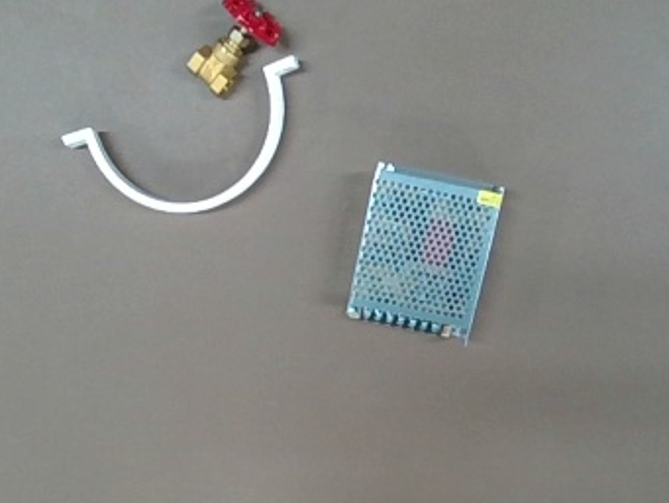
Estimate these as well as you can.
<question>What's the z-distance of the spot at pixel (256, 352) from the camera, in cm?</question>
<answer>The depth is 65.3 cm.</answer>
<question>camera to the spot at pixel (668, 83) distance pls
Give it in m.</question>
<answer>Approximately 0.618 m.</answer>
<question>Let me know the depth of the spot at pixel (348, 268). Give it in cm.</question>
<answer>Somewhere near 64.2 cm.</answer>
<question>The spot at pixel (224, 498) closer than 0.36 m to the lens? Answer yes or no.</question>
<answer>No</answer>
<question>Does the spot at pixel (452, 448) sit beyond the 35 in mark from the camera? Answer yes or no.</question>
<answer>No</answer>
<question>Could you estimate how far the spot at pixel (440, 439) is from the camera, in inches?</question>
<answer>The depth is 25.9 in.</answer>
